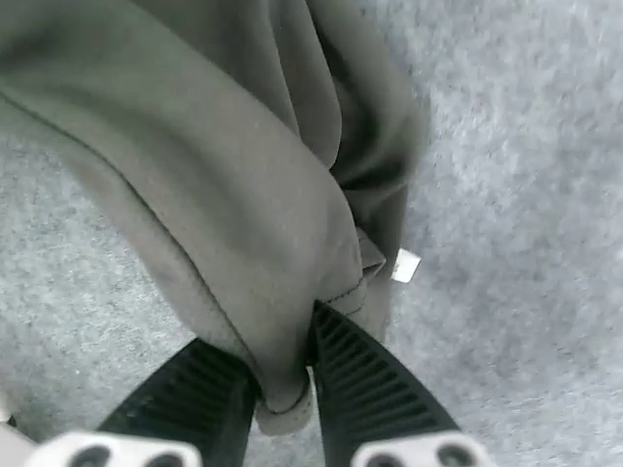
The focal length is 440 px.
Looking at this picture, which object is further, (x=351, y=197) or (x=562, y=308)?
(x=562, y=308)

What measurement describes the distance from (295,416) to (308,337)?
0.023 m

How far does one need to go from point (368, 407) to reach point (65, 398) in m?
0.214

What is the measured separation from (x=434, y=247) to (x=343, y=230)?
83 mm

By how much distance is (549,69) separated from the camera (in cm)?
17.2

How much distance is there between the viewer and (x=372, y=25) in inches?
6.40

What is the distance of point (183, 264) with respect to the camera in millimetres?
99

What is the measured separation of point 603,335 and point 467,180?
0.116 m

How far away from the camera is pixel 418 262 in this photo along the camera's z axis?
209 millimetres

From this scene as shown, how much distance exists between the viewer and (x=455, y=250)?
0.206 m

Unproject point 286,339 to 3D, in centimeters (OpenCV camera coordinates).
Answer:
(-0.6, 2.7, 11.5)

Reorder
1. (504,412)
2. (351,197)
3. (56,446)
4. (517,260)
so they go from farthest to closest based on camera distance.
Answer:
(504,412)
(517,260)
(351,197)
(56,446)

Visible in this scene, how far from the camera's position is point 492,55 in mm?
171

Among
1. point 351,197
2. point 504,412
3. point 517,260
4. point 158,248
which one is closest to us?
point 158,248

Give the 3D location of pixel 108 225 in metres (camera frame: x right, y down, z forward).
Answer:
(-0.091, -0.004, 0.203)

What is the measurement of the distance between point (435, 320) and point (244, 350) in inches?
5.55

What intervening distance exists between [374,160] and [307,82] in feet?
0.129

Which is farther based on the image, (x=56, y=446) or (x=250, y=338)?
(x=250, y=338)

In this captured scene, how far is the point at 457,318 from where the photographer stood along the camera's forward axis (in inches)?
8.71

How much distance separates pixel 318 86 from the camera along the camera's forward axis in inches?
6.16

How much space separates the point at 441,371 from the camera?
9.28 inches

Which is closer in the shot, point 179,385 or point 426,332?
point 179,385

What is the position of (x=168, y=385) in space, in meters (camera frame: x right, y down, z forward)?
(-0.029, 0.031, 0.090)
